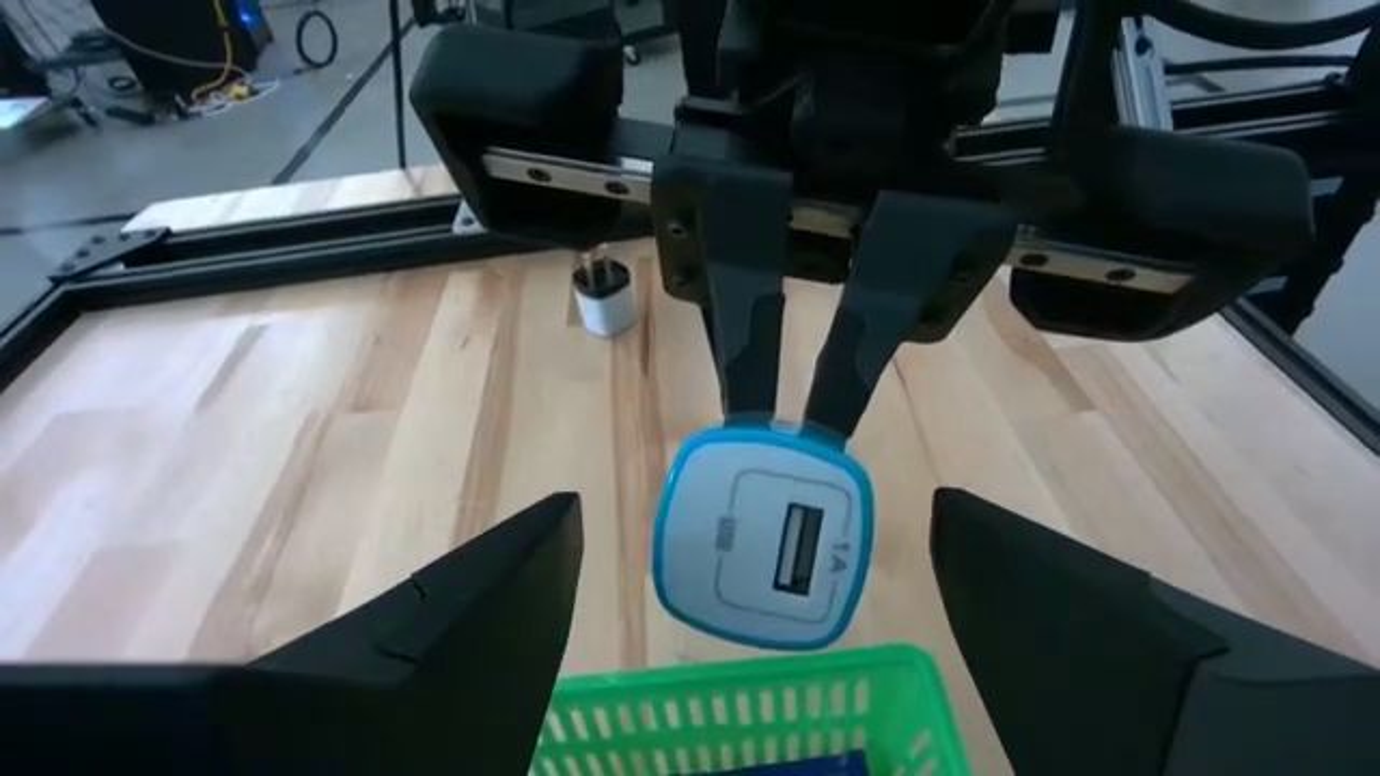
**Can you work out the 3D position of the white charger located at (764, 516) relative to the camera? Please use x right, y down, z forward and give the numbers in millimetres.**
9, 16, 93

